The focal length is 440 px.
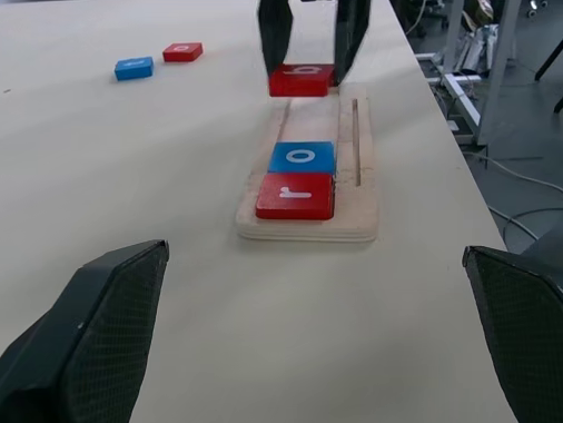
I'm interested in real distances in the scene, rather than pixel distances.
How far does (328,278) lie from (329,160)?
6.9cm

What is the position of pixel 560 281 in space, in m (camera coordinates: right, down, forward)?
(0.047, 0.012, 0.071)

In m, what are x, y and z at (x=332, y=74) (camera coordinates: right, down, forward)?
(0.029, -0.078, 0.252)

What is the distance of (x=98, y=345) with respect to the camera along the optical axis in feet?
0.211

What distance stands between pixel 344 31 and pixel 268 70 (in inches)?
1.94

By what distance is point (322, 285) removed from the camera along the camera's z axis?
0.531 feet

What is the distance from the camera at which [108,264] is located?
77 millimetres

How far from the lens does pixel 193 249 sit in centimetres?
18.5

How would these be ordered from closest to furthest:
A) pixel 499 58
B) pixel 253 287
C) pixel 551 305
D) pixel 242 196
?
pixel 551 305, pixel 253 287, pixel 242 196, pixel 499 58

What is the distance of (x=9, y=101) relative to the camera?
0.351 m

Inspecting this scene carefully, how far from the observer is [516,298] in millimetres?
79

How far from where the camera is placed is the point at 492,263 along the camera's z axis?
89mm

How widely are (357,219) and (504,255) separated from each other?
3.67 inches

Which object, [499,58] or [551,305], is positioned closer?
[551,305]

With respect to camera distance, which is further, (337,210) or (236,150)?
(236,150)

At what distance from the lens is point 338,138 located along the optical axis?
241 millimetres

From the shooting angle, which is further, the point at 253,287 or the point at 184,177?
the point at 184,177

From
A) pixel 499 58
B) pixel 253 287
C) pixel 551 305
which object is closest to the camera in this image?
pixel 551 305

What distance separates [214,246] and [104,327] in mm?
119

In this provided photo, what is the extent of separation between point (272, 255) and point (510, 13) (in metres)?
1.483

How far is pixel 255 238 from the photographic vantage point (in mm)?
186

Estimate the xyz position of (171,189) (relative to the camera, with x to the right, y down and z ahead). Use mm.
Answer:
(-56, -11, 224)

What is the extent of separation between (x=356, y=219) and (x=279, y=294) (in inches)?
1.83
